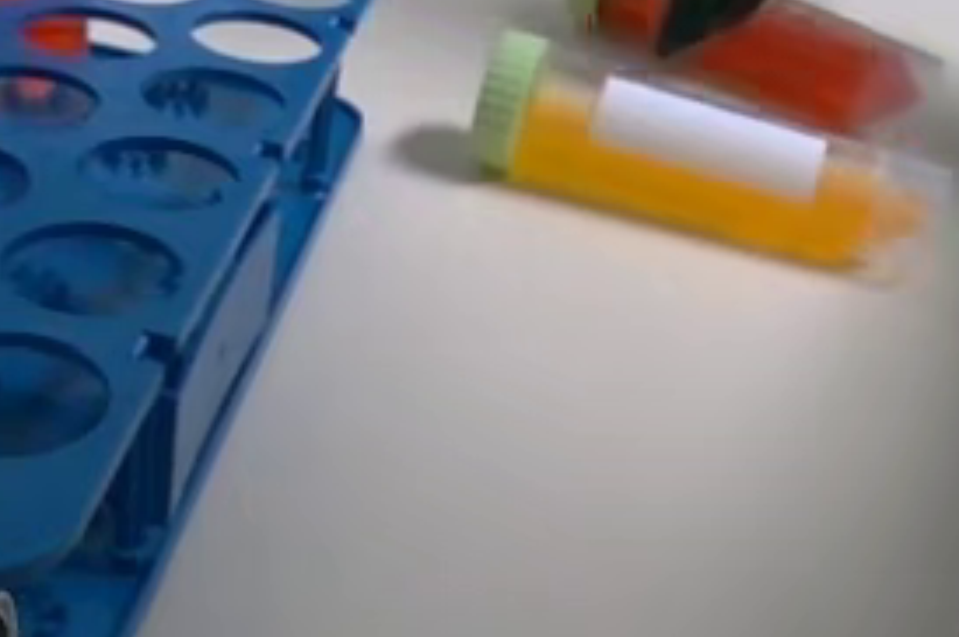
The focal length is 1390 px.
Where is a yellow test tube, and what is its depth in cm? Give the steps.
Location: (582, 131)
Edge pixels: (481, 95), (904, 233)
Span in pixels = √((904 - 481)² + (233 - 95)²) = 445 px
Real span ≈ 11.1 cm
Distance from the camera = focal length × real span / span in pixels = 1390 × 11.1 / 445 = 34.7 cm
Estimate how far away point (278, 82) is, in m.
0.272
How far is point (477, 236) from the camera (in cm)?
33.1
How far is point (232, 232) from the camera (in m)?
0.226
